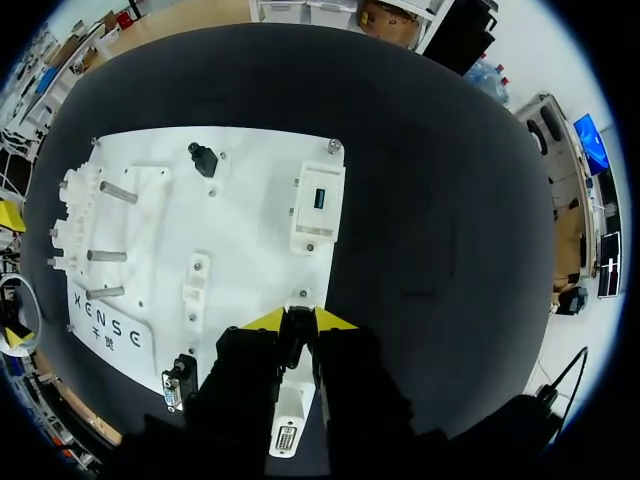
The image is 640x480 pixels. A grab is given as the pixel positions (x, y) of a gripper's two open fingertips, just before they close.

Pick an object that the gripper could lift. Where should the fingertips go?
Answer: [[279, 200], [353, 211]]

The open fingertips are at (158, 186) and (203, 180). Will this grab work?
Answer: No

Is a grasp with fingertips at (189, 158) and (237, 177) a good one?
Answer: Yes

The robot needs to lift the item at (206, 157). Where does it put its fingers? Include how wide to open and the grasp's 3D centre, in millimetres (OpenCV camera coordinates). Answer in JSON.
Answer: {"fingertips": [[191, 195], [232, 142]], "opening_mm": 47, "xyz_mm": [-67, -46, 130]}

